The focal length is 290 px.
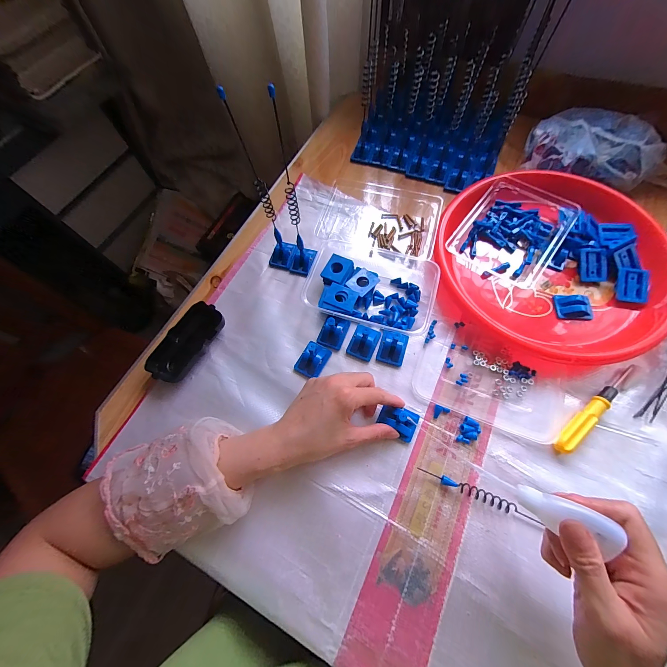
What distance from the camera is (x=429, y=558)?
29.0 centimetres

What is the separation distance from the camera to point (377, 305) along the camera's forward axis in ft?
1.326

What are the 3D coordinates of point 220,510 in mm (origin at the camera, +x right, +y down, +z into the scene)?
(-106, 165, 269)

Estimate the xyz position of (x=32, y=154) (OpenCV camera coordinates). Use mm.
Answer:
(-719, -428, 690)

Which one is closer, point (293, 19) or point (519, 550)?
point (519, 550)

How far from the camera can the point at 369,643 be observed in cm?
26.8

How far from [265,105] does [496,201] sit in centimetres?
63.7

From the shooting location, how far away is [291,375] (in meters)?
0.373

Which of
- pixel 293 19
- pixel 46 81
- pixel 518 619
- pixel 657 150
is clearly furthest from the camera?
pixel 46 81

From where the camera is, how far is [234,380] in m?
0.373

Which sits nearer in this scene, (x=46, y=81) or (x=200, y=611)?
(x=200, y=611)

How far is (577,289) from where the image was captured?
400 mm

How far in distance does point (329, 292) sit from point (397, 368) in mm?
136

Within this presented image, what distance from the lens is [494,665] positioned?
0.853ft

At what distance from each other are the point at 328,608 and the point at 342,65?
83.4 cm

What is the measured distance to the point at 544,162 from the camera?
45.0 cm

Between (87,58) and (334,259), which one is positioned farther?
(87,58)

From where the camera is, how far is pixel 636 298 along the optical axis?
379mm

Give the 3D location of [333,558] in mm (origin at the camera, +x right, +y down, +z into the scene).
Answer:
(0, 229, 295)

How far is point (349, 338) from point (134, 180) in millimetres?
1033

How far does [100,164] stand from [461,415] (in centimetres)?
114.9

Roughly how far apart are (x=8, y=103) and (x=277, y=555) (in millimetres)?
1039

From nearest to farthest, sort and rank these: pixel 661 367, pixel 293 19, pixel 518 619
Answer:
pixel 518 619
pixel 661 367
pixel 293 19
